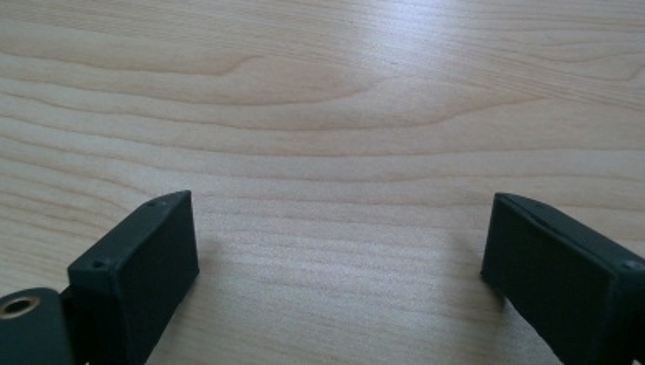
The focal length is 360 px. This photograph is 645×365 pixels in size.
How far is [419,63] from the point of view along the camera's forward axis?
0.144 metres

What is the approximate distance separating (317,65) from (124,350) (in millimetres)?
115

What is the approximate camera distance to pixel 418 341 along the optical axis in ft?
0.304

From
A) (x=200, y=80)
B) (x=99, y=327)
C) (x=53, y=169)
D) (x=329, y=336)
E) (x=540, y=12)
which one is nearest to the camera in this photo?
(x=99, y=327)

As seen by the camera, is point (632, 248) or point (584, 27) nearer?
point (632, 248)

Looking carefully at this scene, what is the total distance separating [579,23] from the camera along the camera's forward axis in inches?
6.26

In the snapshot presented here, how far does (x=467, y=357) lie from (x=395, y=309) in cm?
2.1

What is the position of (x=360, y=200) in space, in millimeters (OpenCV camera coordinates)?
(12, 6, 112)

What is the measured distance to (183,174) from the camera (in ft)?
0.375

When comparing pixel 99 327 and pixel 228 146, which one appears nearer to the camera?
pixel 99 327

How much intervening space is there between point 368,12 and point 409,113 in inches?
2.27

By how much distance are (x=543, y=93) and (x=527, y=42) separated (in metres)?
0.028

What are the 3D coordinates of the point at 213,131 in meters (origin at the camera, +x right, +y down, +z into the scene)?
(-0.038, -0.018, 0.124)

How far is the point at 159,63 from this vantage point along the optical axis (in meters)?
0.139

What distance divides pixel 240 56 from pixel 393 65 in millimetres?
61

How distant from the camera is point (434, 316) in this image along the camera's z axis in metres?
0.096

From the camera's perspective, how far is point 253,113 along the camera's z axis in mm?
128

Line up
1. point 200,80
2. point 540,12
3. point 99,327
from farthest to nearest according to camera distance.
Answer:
1. point 540,12
2. point 200,80
3. point 99,327

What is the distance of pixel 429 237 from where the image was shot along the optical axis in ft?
0.352

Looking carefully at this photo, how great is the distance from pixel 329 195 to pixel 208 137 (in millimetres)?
46

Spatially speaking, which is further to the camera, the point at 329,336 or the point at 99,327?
the point at 329,336

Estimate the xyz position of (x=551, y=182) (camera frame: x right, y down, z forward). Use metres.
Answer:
(0.075, 0.000, 0.118)

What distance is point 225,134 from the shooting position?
0.403 feet
